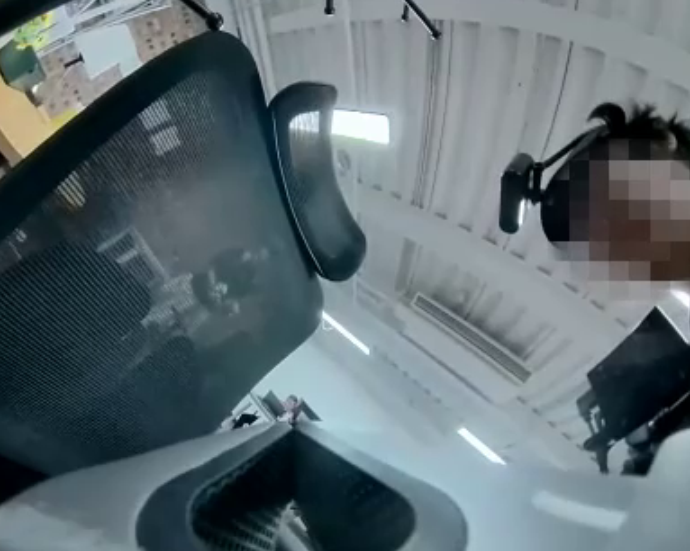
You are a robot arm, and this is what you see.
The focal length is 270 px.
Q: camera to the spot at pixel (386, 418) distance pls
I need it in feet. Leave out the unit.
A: 12.0
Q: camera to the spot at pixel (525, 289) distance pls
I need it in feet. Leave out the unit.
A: 6.1
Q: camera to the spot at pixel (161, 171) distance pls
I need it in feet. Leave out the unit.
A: 0.7
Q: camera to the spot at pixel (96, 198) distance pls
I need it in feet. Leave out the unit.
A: 0.6
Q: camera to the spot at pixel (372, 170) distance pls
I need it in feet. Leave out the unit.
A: 7.9
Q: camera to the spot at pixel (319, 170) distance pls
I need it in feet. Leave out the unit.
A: 1.4
